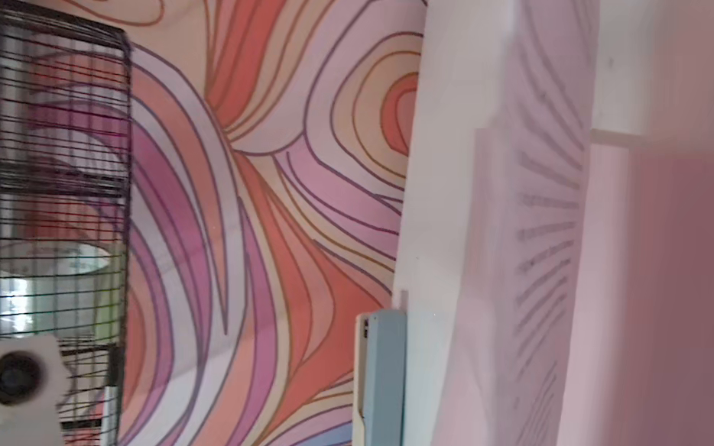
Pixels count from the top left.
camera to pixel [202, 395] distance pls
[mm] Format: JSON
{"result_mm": 637}

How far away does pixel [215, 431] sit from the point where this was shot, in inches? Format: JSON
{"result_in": 25.4}

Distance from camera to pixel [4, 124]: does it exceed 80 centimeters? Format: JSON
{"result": false}

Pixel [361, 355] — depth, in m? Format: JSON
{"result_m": 0.560}

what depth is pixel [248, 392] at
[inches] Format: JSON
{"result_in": 25.5}

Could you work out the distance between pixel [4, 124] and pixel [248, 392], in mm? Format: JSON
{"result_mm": 336}

